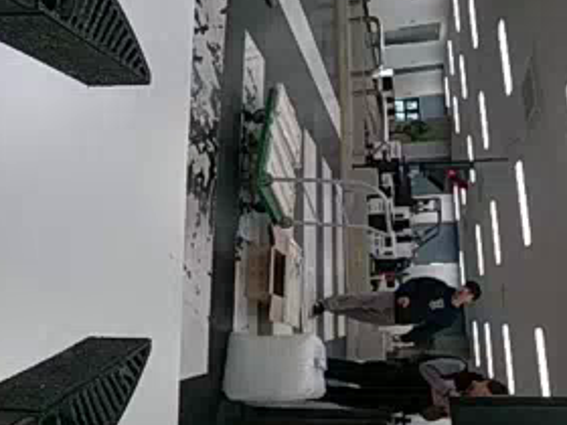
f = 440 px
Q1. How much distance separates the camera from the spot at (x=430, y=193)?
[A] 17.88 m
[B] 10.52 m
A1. [B]

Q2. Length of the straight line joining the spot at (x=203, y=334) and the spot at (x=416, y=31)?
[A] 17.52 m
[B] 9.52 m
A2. [B]

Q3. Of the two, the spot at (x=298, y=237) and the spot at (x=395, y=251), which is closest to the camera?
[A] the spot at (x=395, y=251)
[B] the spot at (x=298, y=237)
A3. [B]

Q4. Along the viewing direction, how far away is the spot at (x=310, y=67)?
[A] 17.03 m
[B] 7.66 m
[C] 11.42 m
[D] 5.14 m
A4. [D]

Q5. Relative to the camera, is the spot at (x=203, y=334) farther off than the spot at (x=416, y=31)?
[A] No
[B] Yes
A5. [A]

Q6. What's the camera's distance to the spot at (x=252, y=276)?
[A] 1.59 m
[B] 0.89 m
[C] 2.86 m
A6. [C]

